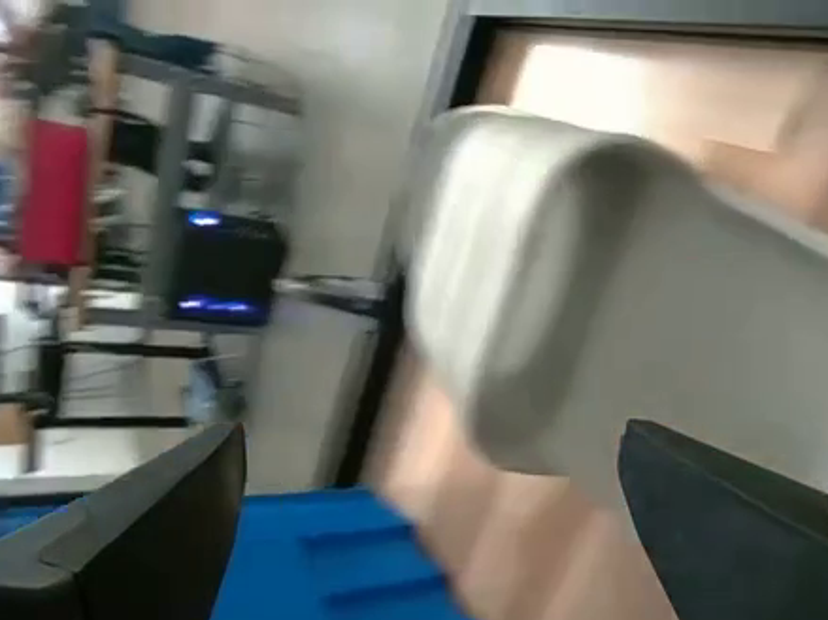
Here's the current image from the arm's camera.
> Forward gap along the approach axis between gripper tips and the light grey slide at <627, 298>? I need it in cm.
8.1
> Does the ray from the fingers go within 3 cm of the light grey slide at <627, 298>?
no
